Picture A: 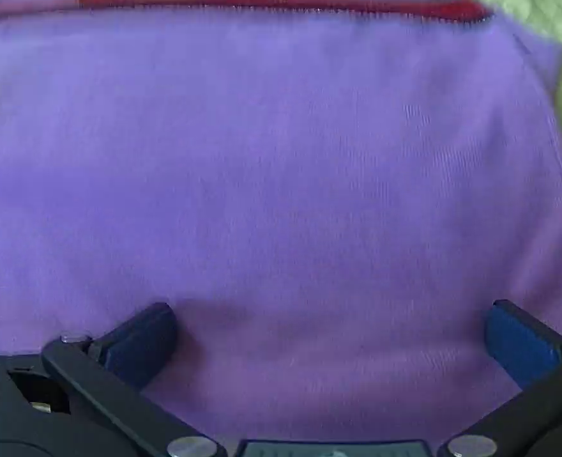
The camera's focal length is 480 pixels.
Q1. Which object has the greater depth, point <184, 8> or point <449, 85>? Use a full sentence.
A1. Comparing point <184, 8> with point <449, 85>, the object at greater depth is point <184, 8>.

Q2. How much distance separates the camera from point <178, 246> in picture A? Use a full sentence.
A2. The distance between the lens and point <178, 246> in picture A is 16.8 cm.

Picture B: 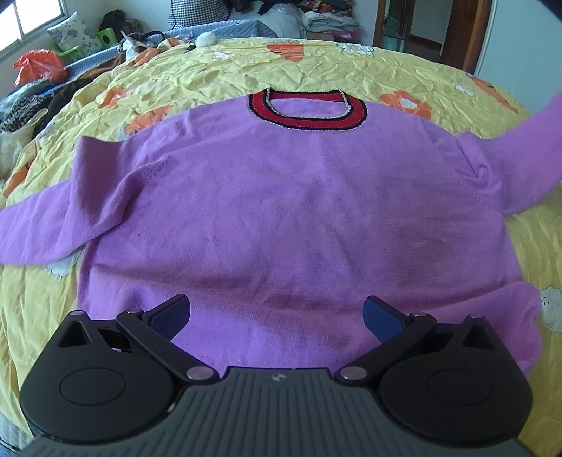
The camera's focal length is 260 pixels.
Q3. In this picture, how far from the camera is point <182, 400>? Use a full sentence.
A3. Point <182, 400> appears at a camera distance of 4.8 cm.

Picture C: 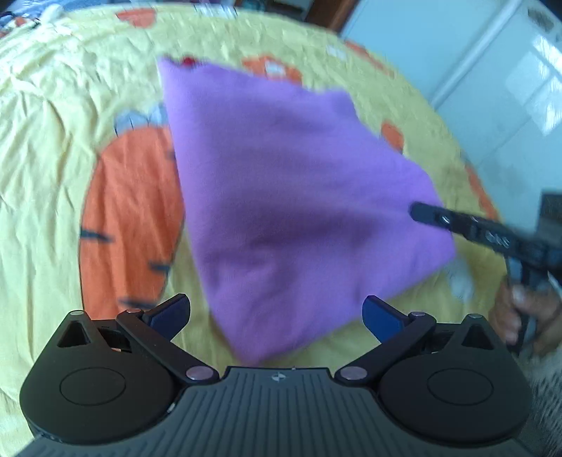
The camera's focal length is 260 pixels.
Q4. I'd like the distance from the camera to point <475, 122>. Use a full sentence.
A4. Point <475, 122> is at a depth of 65.7 cm.

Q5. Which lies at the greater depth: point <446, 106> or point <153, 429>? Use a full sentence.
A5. Comparing point <446, 106> with point <153, 429>, the object at greater depth is point <446, 106>.

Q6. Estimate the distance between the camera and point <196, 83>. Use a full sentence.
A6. The estimated depth of point <196, 83> from the camera is 23.5 cm.

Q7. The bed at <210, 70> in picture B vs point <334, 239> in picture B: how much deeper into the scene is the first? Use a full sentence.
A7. The front-to-back separation from point <334, 239> in picture B back to the bed at <210, 70> in picture B is 20.8 cm.

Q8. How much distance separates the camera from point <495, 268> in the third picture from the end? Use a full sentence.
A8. Point <495, 268> in the third picture from the end has a depth from the camera of 15.2 cm.

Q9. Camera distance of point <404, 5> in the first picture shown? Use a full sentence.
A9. Seen from the camera, point <404, 5> in the first picture shown lies at a depth of 25.3 cm.

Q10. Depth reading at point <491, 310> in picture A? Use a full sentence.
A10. Seen from the camera, point <491, 310> in picture A lies at a depth of 13.0 cm.

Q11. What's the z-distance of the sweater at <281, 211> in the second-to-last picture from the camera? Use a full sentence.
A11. Relative to the camera, the sweater at <281, 211> in the second-to-last picture sits at a depth of 24.9 cm.

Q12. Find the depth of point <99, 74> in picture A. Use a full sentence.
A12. The camera depth at point <99, 74> in picture A is 23.2 cm.

